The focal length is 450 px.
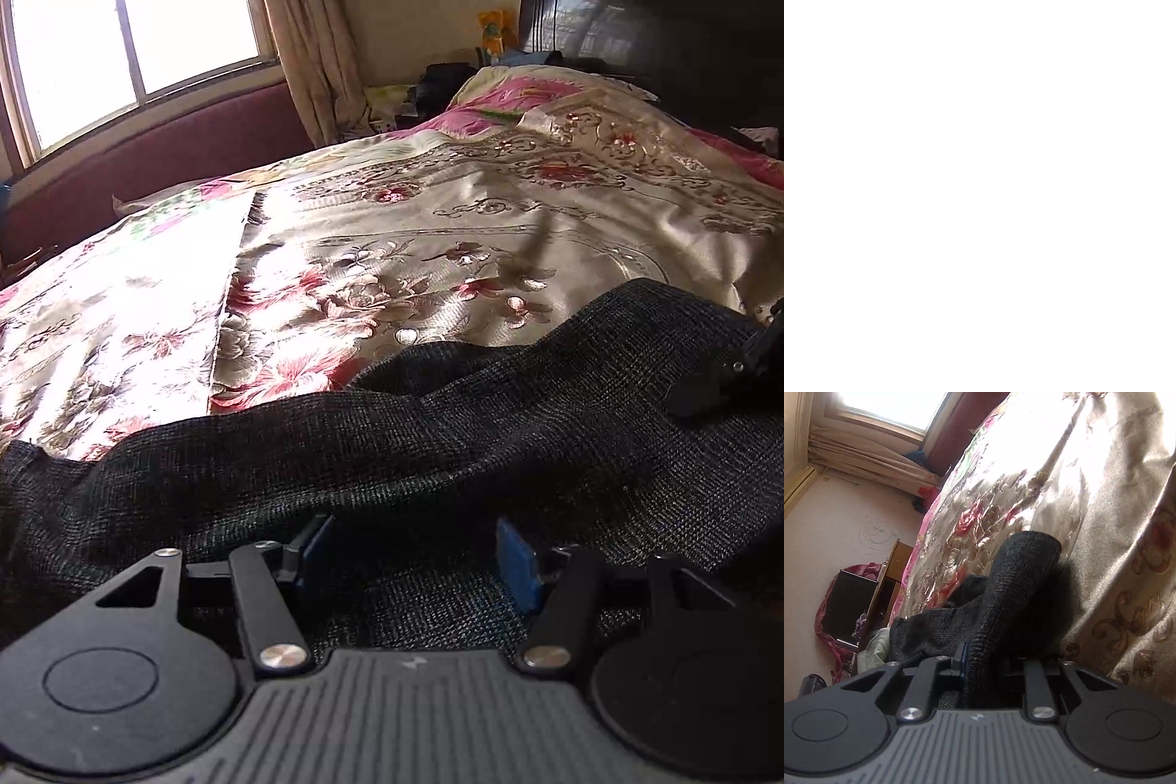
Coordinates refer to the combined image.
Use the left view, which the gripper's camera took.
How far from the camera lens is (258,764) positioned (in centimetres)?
3.7

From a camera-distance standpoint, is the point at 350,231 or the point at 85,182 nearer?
the point at 350,231

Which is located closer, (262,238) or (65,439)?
(65,439)

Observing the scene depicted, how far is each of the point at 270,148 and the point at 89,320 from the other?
172.7cm

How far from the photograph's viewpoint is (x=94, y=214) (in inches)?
63.52

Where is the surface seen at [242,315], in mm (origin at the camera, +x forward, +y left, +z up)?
(351, 123, 63)

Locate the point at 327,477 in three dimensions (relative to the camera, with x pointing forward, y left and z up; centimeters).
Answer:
(16.5, 2.4, -3.2)

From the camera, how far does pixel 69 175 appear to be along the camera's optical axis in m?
1.512

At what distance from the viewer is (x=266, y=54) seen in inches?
67.16

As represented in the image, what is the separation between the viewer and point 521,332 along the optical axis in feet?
0.912

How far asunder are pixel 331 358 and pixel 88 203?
2077 millimetres

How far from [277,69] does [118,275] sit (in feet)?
5.863

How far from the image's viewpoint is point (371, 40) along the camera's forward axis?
1.699 meters

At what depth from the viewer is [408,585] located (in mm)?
143

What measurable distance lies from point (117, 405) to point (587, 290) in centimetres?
35.5

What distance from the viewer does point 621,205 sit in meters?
0.465

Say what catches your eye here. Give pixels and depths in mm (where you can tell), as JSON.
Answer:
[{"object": "dark headboard", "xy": [741, 67]}, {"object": "window", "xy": [134, 54]}, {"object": "gold floral bedspread", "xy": [411, 254], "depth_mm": 398}]

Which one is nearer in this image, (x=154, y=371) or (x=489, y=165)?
(x=154, y=371)
